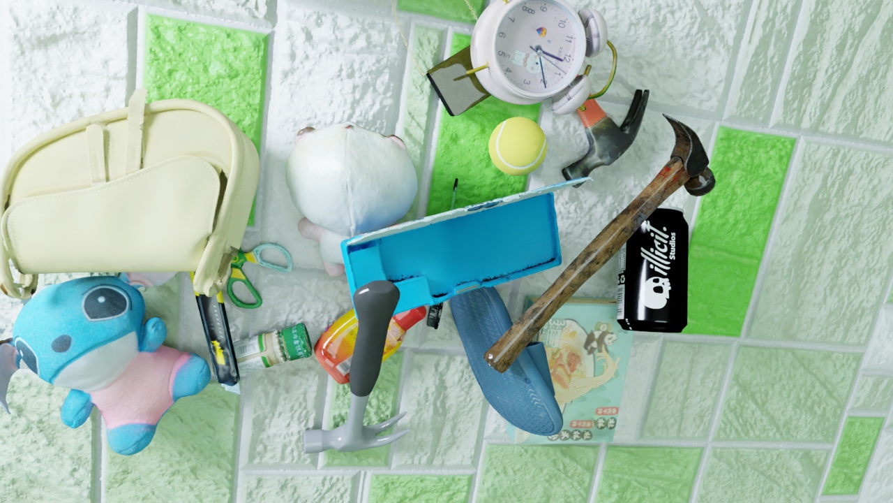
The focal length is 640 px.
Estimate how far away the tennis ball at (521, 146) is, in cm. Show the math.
Edges: (488, 146), (546, 146)
Actual span across the view ≈ 6.6 cm
Span in the image = 546 − 488 = 58 px
Depth = focal length × actual span ÷ span in the image = 640 × 6.6 ÷ 58 = 72.8 cm
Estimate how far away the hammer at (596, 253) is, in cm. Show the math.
Edges: (688, 126), (502, 372)
Actual span across the view ≈ 33.6 cm
Span in the image = √((688 − 502)² + (372 − 126)²) = 308 px
Depth = focal length × actual span ÷ span in the image = 640 × 33.6 ÷ 308 = 69.8 cm
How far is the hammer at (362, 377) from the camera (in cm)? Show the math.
Edges: (359, 287), (369, 448)
Actual span across the view ≈ 17.5 cm
Span in the image = √((369 − 359)² + (448 − 287)²) = 161 px
Depth = focal length × actual span ÷ span in the image = 640 × 17.5 ÷ 161 = 69.6 cm
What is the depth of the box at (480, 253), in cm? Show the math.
Edges: (341, 244), (590, 178)
Actual span across the view ≈ 26.3 cm
Span in the image = √((590 − 341)² + (244 − 178)²) = 258 px
Depth = focal length × actual span ÷ span in the image = 640 × 26.3 ÷ 258 = 65.2 cm
